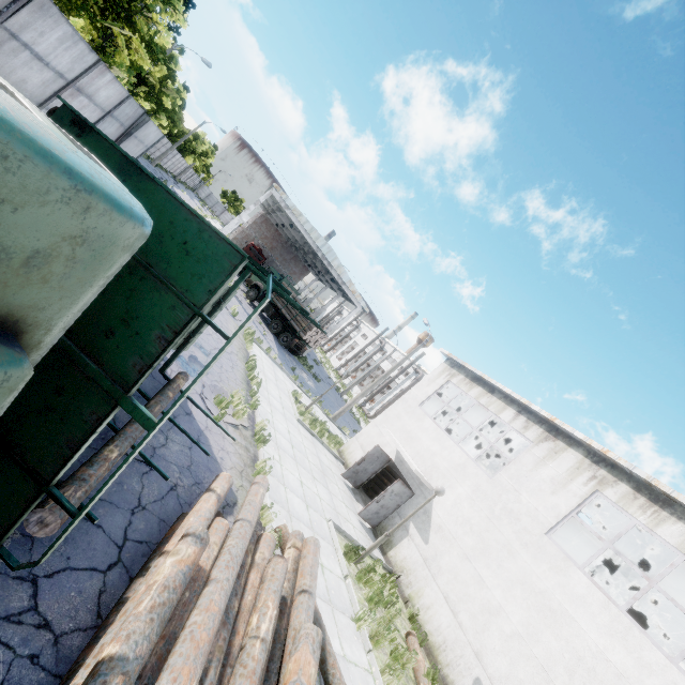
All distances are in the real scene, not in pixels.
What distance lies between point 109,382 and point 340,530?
32.4 ft

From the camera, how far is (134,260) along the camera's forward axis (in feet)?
10.1

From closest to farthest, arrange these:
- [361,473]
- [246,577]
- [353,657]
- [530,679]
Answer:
[246,577] < [353,657] < [530,679] < [361,473]

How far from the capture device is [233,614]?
410cm

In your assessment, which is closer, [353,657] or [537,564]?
[353,657]

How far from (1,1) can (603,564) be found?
33280mm

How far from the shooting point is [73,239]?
73.9 inches

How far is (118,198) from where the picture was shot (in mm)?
1999

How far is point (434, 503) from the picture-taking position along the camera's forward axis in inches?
518

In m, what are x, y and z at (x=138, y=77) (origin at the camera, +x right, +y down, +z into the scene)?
(-9.00, -11.70, 15.12)

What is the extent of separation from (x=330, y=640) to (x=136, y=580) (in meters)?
3.92

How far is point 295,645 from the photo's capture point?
3863 millimetres

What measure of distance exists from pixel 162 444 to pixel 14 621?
11.6ft

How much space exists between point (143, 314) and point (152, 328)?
0.15 meters

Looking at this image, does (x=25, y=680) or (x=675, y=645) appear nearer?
(x=25, y=680)

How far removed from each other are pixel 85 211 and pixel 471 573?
1307 centimetres

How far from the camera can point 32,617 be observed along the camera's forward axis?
10.4ft

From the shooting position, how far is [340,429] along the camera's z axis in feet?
79.5

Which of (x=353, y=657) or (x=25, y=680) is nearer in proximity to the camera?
(x=25, y=680)

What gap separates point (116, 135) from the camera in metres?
12.9

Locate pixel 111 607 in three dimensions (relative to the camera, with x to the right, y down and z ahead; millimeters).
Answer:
(-2542, 2920, 3775)

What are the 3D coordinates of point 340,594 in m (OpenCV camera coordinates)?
(-0.04, 6.04, 8.20)

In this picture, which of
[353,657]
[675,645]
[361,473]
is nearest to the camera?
[353,657]
